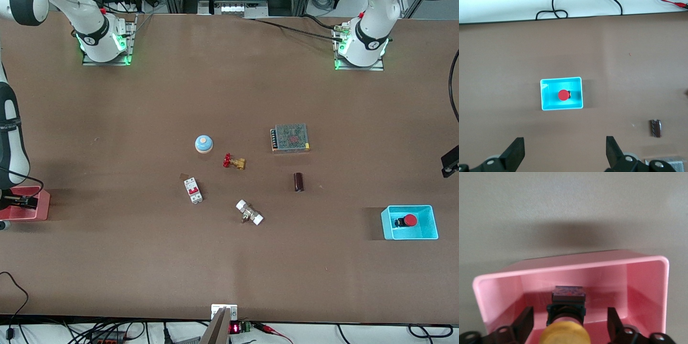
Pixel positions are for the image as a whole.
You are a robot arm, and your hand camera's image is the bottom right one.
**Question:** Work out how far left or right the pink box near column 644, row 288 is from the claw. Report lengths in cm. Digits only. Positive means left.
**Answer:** -8

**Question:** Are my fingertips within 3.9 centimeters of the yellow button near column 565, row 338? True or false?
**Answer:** False.

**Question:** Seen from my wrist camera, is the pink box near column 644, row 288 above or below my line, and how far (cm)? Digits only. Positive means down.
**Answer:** -3

